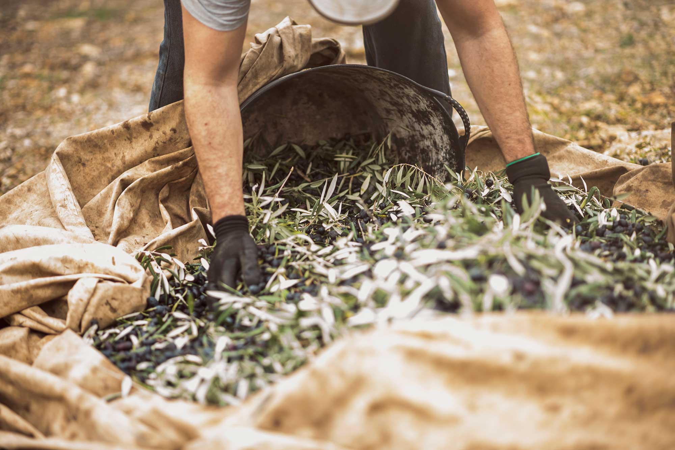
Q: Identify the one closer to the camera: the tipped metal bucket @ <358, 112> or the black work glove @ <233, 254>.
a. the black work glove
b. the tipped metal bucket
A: a. the black work glove
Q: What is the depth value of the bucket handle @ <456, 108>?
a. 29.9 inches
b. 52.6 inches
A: b. 52.6 inches
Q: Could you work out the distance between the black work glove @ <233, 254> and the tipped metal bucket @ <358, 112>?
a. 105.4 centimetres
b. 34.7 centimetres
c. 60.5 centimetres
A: c. 60.5 centimetres
